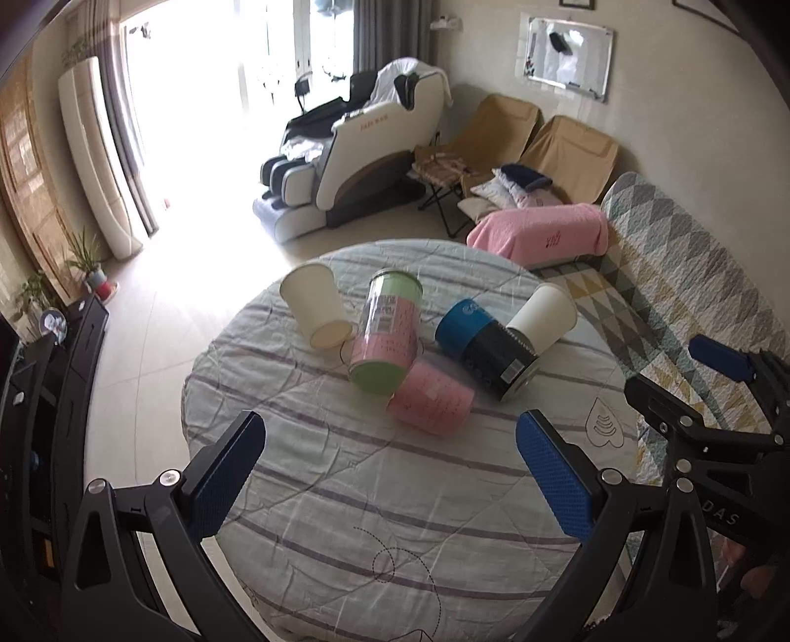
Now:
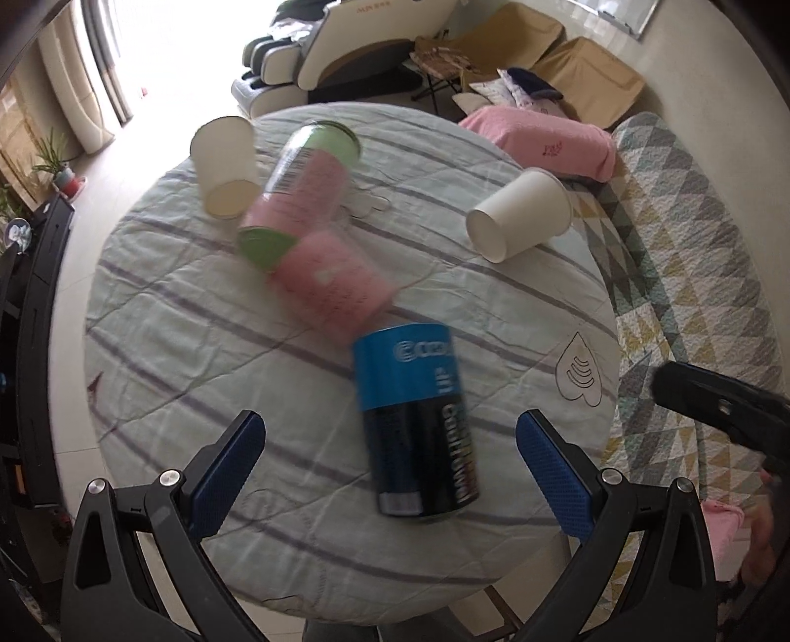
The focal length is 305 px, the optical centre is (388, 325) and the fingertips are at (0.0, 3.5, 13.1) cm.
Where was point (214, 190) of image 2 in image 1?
[318, 330]
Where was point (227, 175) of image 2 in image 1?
[326, 317]
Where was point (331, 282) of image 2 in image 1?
[436, 396]
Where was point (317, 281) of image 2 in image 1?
[428, 397]
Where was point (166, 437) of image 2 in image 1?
[299, 520]
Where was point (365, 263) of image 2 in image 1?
[450, 379]
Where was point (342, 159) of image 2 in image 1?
[414, 301]
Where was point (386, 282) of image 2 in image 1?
[467, 390]
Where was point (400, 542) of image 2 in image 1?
[497, 569]
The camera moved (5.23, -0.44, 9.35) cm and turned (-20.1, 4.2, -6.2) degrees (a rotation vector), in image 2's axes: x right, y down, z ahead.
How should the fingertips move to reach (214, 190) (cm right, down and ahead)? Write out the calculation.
Same point in image 1: (318, 330)
Lens distortion: too large to triangulate
Depth by eye ≈ 20.2 cm
Right of the camera ≈ -14.2 cm
Down from the camera ≈ -11.0 cm
From the fingertips = (right, down, depth) - fingertips = (-14.2, -11.0, 20.2) - (0.0, 3.5, 13.1) = (-14.2, -14.5, 7.1) cm
Would the fingertips close on that exact spot? no
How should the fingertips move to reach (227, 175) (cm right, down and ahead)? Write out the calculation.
Same point in image 1: (326, 317)
Lens distortion: too large to triangulate
Depth by eye ≈ 20.5 cm
Right of the camera ≈ -13.3 cm
Down from the camera ≈ -12.4 cm
From the fingertips = (right, down, depth) - fingertips = (-13.3, -12.4, 20.5) - (0.0, 3.5, 13.1) = (-13.3, -15.9, 7.4) cm
Would the fingertips close on that exact spot? no
